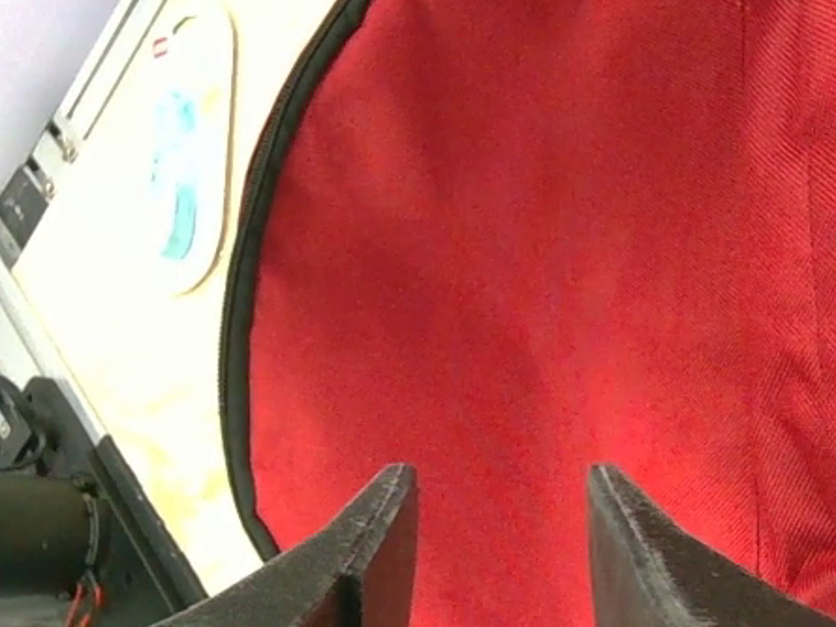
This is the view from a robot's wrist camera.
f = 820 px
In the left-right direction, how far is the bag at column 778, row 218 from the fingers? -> 7.2 centimetres to the right or so.
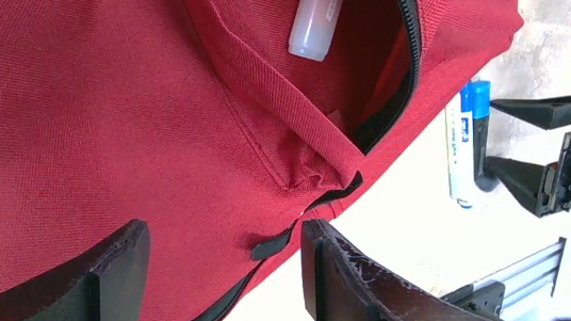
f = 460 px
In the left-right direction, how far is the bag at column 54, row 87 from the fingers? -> 7.4 centimetres to the left or so.
